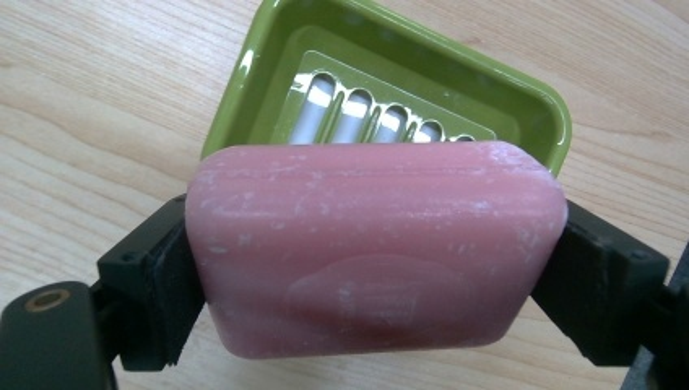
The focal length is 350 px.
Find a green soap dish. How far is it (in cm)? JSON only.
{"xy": [348, 77], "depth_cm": 14.9}
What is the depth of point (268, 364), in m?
0.166
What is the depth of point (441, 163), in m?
0.064
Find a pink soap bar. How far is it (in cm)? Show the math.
Pixel: (371, 247)
Endpoints: (194, 253), (553, 245)
Size in pixels = √((553 - 194)² + (253 - 245)²) = 359 px
Real size ≈ 6.6 cm
Distance from the camera = focal length · real size / size in pixels = 350 · 6.6 / 359 = 6.4 cm
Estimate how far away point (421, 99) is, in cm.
15.1
